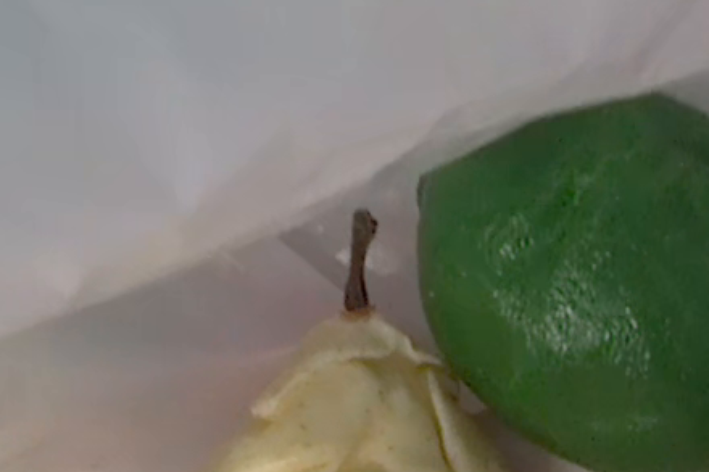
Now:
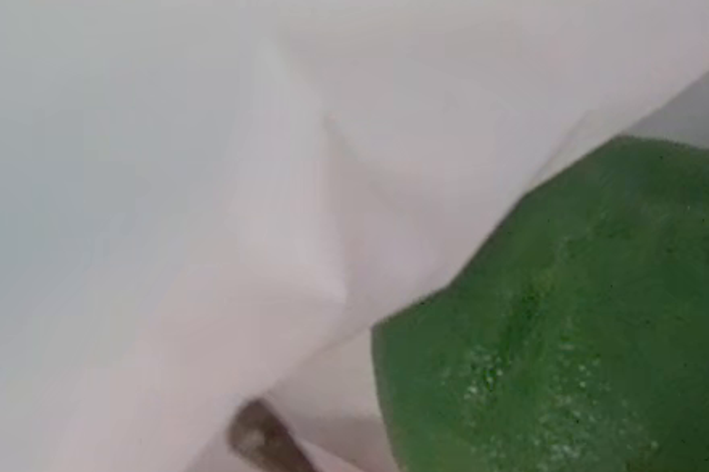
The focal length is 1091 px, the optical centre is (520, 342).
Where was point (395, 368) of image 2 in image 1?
[446, 214]
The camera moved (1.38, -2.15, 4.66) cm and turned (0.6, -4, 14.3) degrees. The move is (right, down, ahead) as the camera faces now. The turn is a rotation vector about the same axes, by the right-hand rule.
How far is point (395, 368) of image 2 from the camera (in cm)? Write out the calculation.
Same point in image 1: (446, 214)
Lens distortion: small, but non-square pixels can throw off triangulation
Depth by eye ≈ 16.2 cm
